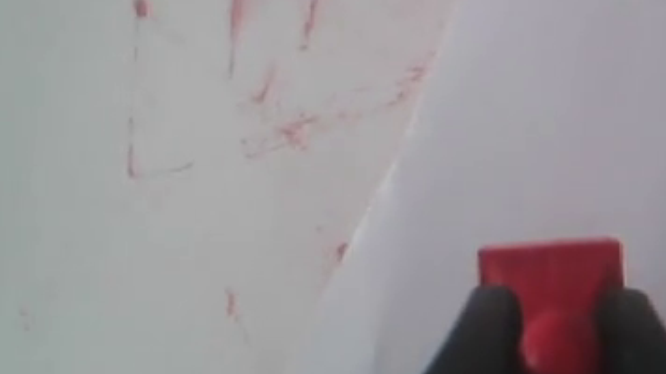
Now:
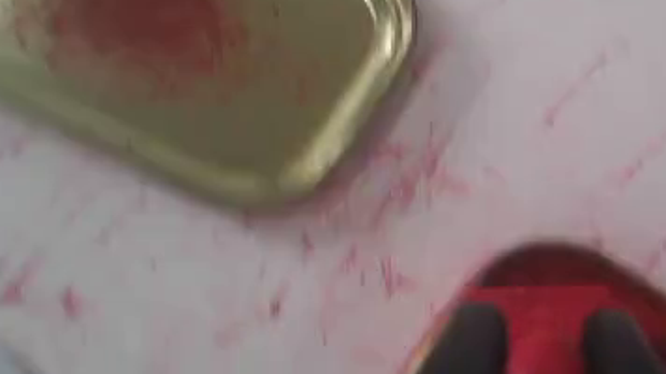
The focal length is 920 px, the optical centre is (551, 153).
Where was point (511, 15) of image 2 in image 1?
out of view
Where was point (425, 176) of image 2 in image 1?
out of view
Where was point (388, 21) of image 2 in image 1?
out of view
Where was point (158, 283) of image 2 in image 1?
out of view
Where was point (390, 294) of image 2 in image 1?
out of view
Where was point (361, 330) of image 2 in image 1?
out of view
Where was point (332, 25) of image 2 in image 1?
out of view
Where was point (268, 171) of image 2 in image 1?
out of view
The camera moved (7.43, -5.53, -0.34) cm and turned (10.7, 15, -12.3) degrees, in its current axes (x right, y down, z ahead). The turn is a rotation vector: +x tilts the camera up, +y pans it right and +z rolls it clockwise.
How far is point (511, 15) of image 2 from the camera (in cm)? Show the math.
Same point in image 1: out of view, so can't triangulate
Estimated depth ≈ 27.4 cm
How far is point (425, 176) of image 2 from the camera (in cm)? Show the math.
Same point in image 1: out of view, so can't triangulate
Estimated depth ≈ 25.2 cm
